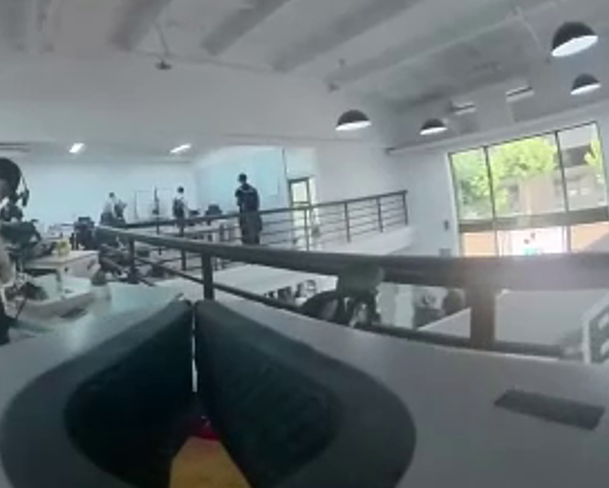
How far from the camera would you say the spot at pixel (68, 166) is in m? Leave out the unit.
4.07

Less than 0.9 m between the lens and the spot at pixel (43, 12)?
no

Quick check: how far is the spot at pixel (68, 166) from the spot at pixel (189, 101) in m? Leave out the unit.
2.14

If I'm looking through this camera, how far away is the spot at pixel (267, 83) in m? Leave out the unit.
4.81

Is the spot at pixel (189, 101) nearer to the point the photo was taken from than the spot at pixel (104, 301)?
no

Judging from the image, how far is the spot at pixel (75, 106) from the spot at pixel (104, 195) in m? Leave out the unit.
1.74

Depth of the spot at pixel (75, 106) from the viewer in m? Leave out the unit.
3.01

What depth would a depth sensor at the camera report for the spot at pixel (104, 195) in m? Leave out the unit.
4.47

